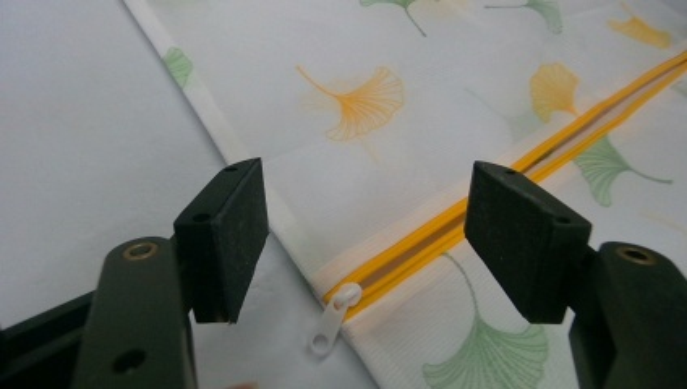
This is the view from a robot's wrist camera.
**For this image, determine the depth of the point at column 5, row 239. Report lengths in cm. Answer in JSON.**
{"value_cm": 13}

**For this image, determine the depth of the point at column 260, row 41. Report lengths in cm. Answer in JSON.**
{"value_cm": 20}

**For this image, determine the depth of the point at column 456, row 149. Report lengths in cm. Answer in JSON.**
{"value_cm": 19}

